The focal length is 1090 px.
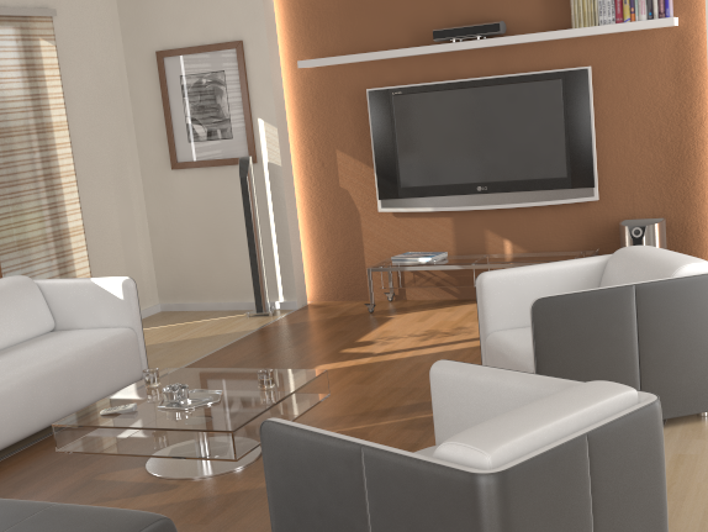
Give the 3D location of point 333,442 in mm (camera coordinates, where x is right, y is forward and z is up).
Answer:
(-55, 2961, -480)

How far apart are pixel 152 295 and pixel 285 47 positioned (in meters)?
2.19

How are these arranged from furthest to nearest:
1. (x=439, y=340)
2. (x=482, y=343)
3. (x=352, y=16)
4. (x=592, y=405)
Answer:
(x=352, y=16) > (x=439, y=340) > (x=482, y=343) > (x=592, y=405)

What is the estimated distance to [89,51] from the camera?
26.3ft

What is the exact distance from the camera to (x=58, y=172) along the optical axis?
7.61 metres

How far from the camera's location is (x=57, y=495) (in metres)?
4.67

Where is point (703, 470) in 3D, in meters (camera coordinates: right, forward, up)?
(1.35, 4.19, -0.79)

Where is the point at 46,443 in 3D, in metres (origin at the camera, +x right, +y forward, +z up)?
(-1.54, 5.44, -0.89)

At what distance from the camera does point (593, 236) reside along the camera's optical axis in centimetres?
747

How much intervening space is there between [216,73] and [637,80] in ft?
9.86

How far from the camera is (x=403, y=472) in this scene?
9.05ft

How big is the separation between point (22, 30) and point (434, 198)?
9.87ft

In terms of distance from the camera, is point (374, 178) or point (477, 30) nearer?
point (477, 30)

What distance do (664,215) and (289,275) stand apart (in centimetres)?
273

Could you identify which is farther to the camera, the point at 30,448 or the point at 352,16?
the point at 352,16

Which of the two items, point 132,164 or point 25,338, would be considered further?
point 132,164

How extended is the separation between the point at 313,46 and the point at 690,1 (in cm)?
264

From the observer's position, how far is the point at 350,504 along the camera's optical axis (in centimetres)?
295

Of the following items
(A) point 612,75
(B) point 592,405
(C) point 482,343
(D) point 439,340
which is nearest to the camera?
(B) point 592,405

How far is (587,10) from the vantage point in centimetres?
703

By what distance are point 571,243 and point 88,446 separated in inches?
157

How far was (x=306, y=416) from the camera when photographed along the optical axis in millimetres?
5443

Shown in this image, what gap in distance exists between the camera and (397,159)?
7833 millimetres
